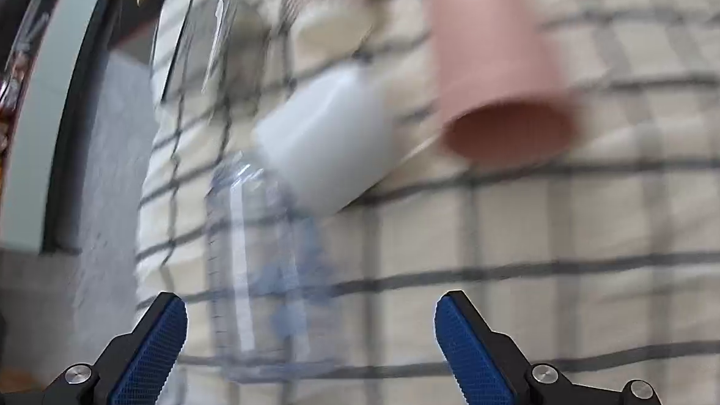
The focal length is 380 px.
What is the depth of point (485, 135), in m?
0.18
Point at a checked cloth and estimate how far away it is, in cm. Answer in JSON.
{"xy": [580, 265], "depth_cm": 15.8}
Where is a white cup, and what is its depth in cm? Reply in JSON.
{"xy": [329, 142], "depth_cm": 18.2}
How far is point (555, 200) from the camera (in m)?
0.17
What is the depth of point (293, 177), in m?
0.19
